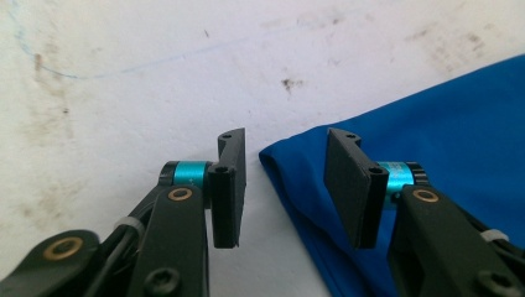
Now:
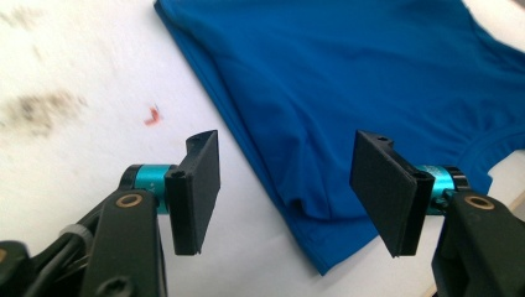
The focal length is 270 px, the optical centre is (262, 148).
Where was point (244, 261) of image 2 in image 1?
out of view
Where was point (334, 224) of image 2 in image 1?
moved
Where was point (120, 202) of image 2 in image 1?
on the gripper
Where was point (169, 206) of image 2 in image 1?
on the gripper
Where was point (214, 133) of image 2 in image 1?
on the gripper
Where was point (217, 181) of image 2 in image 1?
on the gripper
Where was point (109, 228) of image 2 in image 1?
on the gripper
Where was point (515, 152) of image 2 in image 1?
out of view
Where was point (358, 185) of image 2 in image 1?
on the gripper
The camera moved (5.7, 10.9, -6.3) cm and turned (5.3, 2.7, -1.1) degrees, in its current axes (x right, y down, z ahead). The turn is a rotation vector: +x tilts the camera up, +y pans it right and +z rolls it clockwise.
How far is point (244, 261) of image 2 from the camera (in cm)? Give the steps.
Match in image 1: out of view, so can't triangulate
Depth by eye ≈ 12.2 cm
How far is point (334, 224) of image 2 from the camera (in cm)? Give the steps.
Match in image 1: it moved, so can't triangulate
Depth by eye ≈ 14.2 cm
